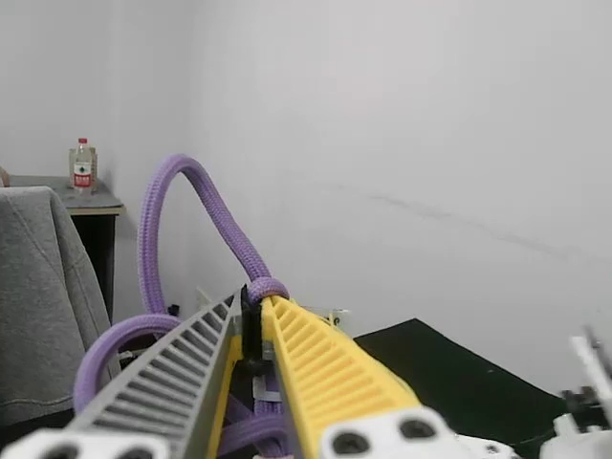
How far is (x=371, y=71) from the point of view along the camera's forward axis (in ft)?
2.932

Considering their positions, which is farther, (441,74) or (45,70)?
(45,70)

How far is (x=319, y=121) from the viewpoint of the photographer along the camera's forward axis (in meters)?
1.026

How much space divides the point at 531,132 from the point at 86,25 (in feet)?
5.520

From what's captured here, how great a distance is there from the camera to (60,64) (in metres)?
1.682

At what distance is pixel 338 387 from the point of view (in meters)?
0.087

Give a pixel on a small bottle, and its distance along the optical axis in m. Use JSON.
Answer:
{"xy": [82, 165], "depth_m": 1.770}

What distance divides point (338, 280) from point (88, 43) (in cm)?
142.4

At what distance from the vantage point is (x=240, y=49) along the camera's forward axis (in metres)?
1.247

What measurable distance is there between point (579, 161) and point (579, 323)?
23.4 centimetres

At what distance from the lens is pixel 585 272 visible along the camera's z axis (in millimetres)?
616

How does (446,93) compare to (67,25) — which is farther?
(67,25)

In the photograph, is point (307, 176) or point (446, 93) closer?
point (446, 93)

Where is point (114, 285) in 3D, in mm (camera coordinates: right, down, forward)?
(-761, 255, 1844)

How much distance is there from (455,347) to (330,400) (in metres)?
0.756

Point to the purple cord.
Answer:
(207, 192)

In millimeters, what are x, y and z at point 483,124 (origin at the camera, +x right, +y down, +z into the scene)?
(316, -167, 720)

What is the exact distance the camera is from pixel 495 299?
0.724 m

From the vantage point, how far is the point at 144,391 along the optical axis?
86mm
